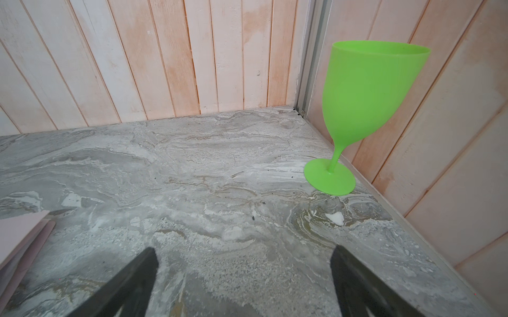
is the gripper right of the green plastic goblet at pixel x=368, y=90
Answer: Nope
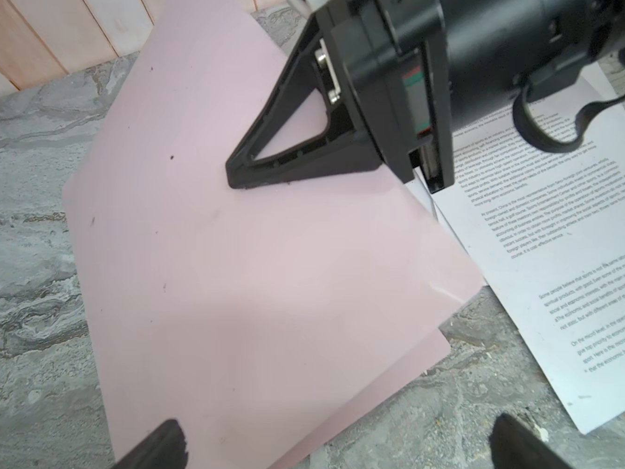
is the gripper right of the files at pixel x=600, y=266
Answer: Nope
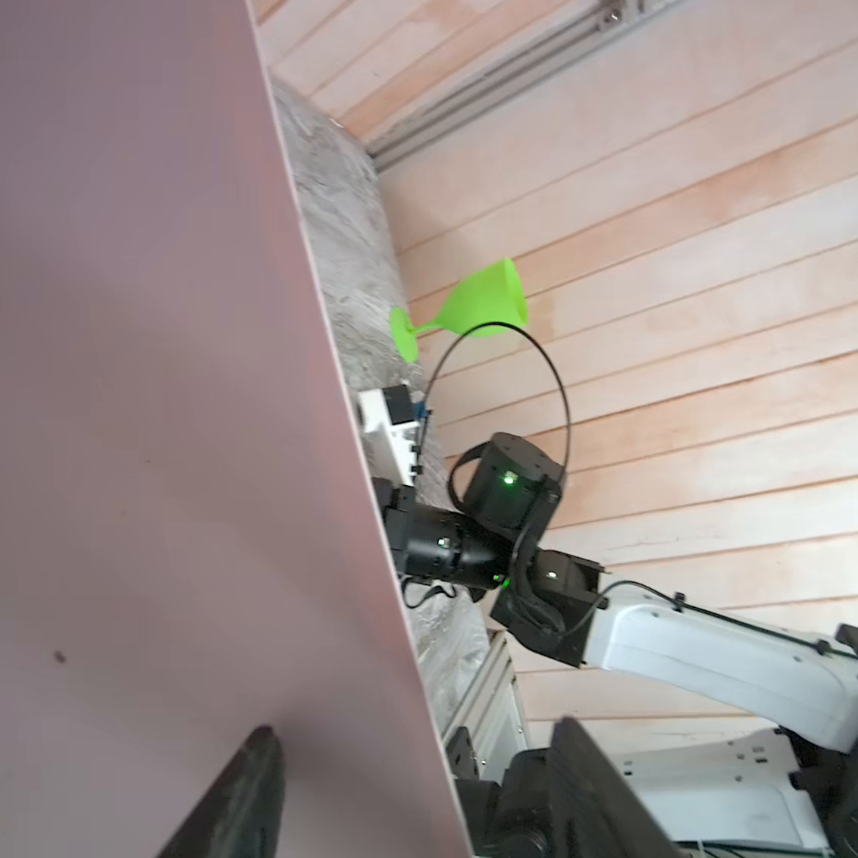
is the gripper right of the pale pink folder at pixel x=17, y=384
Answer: Yep
